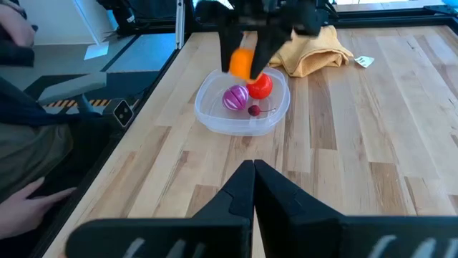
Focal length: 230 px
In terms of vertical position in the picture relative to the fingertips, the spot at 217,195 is further down.
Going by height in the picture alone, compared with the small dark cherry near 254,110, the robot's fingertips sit lower.
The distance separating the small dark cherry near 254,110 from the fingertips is 13 inches.
